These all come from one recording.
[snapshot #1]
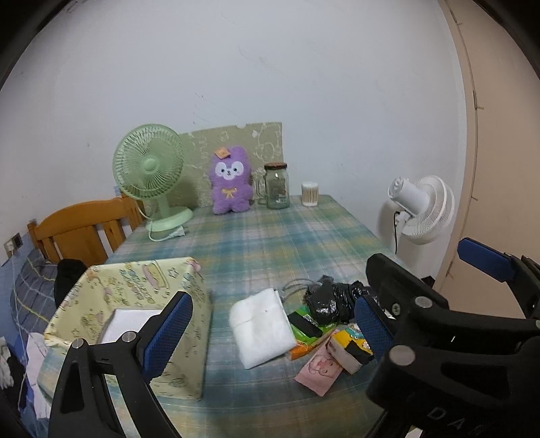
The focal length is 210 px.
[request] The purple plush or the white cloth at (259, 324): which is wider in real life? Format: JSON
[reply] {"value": "purple plush"}
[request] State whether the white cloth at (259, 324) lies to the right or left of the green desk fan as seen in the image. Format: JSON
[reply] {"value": "right"}
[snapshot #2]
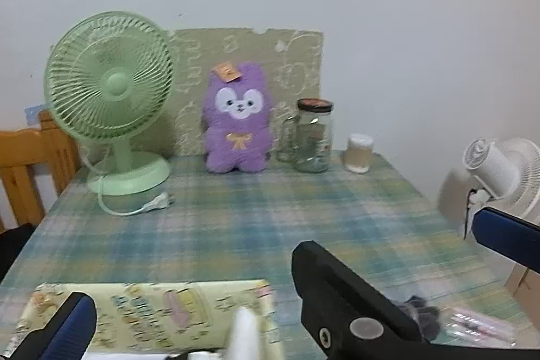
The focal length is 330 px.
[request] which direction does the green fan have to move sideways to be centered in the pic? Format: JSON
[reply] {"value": "right"}
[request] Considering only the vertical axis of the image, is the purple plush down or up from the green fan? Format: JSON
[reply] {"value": "down"}
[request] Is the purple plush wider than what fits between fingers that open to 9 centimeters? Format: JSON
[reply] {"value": true}
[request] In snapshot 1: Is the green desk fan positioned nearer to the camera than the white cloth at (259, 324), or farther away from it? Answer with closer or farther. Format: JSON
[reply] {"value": "farther"}
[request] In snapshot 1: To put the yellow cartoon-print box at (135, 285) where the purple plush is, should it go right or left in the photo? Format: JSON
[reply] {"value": "right"}
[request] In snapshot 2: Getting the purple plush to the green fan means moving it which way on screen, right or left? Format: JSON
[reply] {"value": "left"}
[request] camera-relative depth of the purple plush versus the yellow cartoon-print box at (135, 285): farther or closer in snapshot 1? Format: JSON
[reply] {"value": "farther"}
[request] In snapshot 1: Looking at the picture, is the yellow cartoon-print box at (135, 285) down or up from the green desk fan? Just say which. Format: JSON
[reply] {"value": "down"}
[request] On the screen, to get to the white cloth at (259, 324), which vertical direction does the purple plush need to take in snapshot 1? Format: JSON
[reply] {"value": "down"}
